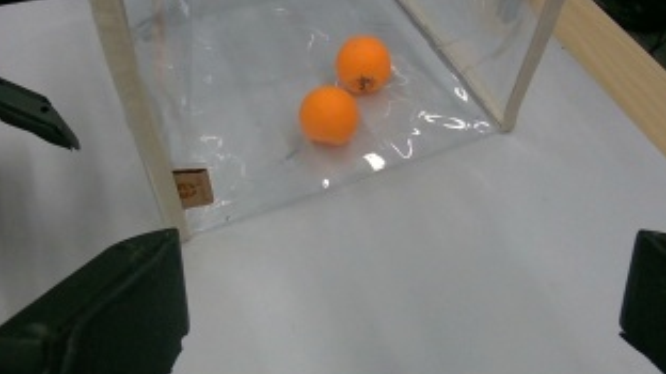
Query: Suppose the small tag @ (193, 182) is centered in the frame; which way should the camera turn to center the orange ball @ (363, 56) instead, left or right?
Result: right
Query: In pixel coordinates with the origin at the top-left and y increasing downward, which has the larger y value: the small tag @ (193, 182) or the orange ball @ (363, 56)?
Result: the small tag
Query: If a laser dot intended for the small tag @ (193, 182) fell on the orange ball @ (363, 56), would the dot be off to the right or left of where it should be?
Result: right
